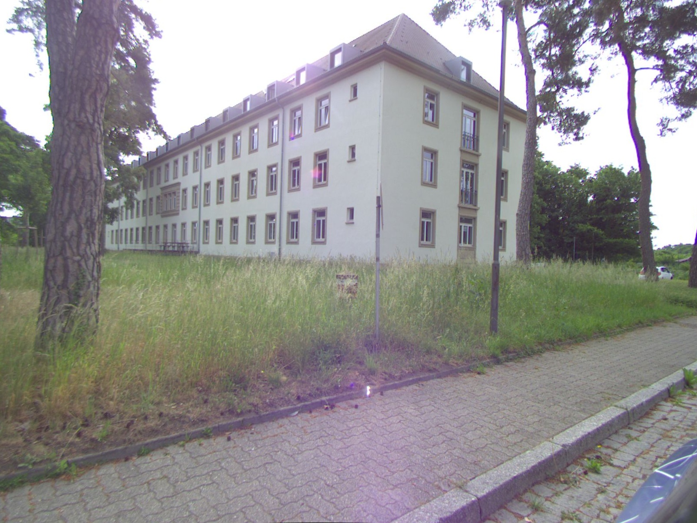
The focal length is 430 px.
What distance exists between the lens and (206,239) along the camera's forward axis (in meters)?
41.0

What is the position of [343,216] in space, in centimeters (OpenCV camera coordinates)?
(-33, -256, 2555)

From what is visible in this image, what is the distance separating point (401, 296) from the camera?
712 centimetres

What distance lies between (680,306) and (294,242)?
2126 centimetres

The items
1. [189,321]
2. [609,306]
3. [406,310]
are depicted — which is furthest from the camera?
[609,306]

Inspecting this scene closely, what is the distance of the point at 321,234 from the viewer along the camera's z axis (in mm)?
27349

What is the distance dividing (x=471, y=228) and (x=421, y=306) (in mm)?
23853

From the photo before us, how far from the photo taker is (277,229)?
30.9 meters

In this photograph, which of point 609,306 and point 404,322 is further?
point 609,306

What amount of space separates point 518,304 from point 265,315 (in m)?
4.94

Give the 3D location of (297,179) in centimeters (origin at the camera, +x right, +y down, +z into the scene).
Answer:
(-355, -541, 2960)

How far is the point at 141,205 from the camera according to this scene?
5634 cm

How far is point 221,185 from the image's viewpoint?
38234 millimetres

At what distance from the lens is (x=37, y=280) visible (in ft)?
41.7

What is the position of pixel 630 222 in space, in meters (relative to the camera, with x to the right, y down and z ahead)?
(43.43, -5.88, 69.78)

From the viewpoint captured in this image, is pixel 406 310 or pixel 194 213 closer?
pixel 406 310

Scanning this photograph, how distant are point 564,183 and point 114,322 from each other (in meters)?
87.7

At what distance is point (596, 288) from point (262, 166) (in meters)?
26.7

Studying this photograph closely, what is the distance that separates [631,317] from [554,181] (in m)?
73.0

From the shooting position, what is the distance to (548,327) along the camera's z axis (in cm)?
731

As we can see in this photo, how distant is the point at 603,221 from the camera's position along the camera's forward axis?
240 feet

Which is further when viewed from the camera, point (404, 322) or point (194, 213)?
point (194, 213)

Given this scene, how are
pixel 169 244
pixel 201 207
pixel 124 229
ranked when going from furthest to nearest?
pixel 124 229, pixel 169 244, pixel 201 207
